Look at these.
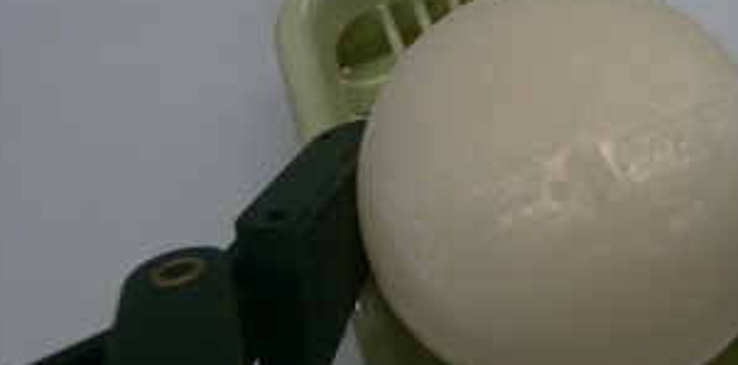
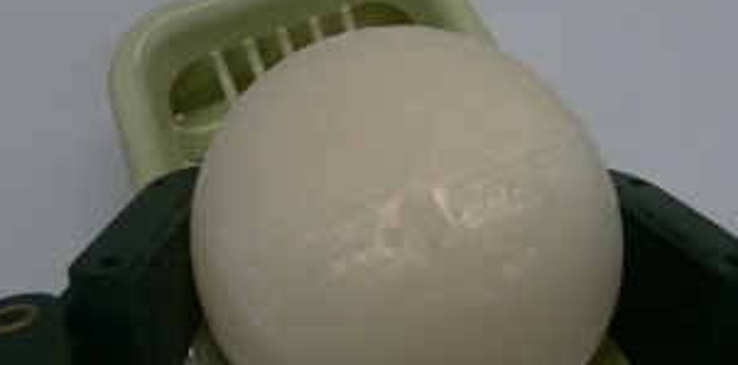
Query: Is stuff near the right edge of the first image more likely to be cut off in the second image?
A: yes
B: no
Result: B
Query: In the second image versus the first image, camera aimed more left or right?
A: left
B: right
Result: B
